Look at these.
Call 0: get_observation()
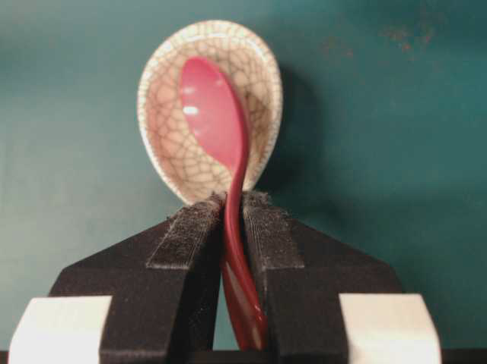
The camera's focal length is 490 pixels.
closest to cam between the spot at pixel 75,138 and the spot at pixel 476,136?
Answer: spot at pixel 476,136
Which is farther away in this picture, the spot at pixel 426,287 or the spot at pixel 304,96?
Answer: spot at pixel 304,96
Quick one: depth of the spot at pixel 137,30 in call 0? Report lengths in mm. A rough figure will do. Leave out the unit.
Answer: 267
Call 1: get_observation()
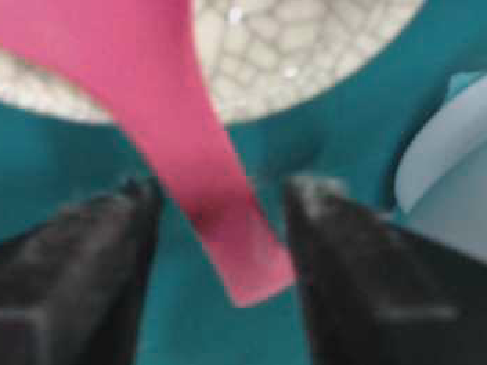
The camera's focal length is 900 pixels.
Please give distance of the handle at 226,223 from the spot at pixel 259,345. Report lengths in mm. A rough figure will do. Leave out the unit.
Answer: 129
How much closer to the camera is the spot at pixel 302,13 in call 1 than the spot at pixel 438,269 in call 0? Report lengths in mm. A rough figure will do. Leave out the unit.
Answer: 41
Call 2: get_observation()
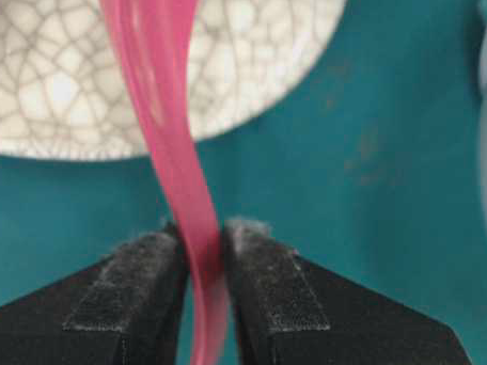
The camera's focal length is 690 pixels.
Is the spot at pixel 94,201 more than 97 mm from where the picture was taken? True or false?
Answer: True
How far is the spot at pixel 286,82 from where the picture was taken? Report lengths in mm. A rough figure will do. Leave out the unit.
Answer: 162
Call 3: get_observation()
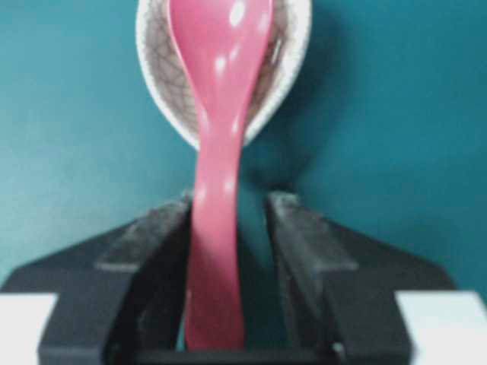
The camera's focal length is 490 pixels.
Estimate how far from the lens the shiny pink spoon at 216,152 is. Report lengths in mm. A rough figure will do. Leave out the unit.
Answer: 154
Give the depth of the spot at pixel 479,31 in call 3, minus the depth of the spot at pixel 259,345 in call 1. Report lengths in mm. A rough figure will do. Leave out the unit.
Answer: -101
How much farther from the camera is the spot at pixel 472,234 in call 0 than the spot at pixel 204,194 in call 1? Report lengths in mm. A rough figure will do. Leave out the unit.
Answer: 30
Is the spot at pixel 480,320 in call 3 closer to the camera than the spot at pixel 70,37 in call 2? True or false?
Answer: True
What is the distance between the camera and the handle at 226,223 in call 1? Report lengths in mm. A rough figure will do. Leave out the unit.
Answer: 175
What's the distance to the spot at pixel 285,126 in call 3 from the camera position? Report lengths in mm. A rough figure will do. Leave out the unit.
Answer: 192
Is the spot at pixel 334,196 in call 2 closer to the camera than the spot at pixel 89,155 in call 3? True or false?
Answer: False
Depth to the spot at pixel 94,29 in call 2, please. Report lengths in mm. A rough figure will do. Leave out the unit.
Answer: 160
